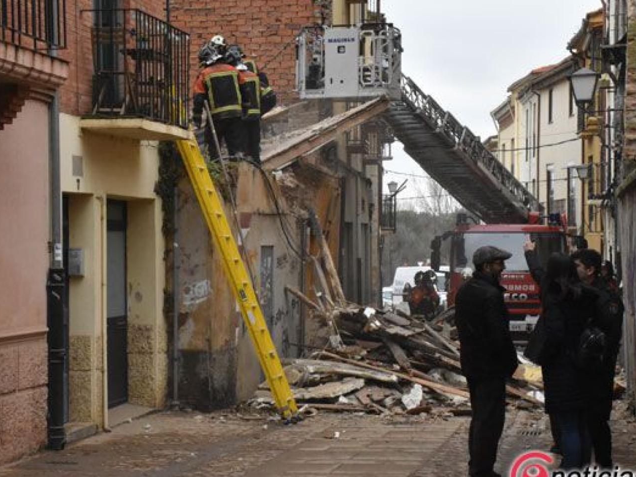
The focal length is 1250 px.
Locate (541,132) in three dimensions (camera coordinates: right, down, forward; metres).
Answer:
(9.65, -4.56, 54.04)

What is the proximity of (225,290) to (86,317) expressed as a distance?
252cm

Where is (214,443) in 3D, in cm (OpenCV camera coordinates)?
(-106, 211, 1278)

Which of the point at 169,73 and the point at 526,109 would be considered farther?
the point at 526,109

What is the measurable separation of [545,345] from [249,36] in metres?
15.7

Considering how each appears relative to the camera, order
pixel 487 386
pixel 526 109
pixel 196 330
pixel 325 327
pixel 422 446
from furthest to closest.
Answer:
pixel 526 109, pixel 325 327, pixel 196 330, pixel 422 446, pixel 487 386

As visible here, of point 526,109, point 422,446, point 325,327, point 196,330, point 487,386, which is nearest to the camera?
point 487,386

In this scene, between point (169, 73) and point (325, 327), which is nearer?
point (169, 73)

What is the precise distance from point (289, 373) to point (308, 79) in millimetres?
9101

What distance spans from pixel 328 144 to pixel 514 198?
10113mm

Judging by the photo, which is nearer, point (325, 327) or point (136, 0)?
point (136, 0)

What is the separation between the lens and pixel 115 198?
46.4 feet

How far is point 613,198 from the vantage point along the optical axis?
22227 millimetres

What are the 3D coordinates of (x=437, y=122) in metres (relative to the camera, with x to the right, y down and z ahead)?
(2.66, -2.59, 27.91)

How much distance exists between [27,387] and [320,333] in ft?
27.2

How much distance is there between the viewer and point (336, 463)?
37.4 feet

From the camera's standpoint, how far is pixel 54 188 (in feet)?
39.8

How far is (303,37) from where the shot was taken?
2325cm

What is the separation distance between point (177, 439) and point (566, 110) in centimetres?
3865

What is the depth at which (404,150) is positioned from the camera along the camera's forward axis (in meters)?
29.8

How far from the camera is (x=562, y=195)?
165ft

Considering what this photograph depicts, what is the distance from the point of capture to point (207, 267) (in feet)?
49.9

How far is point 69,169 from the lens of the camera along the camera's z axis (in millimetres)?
12624
